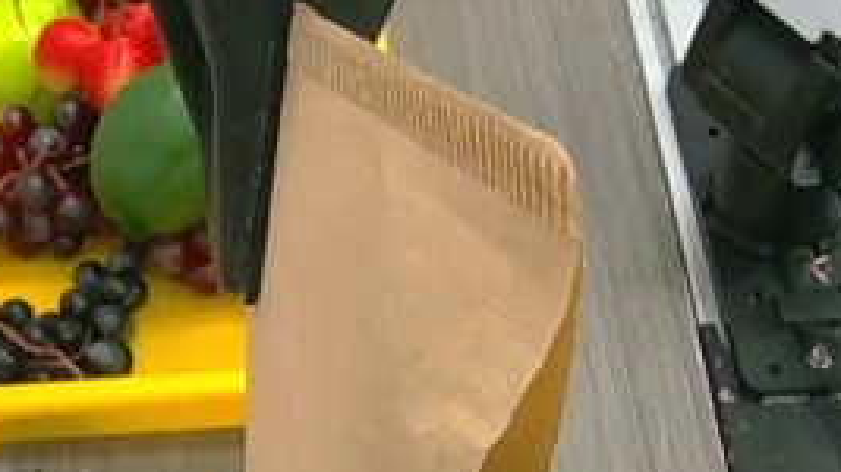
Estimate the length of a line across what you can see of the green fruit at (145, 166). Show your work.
Real size ≈ 6.7 cm
Opposite edges: (121, 93), (168, 233)
Size in pixels = √((168 - 121)² + (233 - 93)²) = 148 px
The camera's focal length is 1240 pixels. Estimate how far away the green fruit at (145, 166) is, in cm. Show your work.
Distance from the camera = focal length × real size / size in pixels = 1240 × 6.7 / 148 = 56.1 cm
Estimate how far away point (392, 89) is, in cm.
14.2
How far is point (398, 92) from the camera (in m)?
0.141
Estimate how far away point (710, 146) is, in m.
0.621
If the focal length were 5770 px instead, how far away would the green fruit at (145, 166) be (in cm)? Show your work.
Distance from the camera = focal length × real size / size in pixels = 5770 × 6.7 / 148 = 261.2 cm
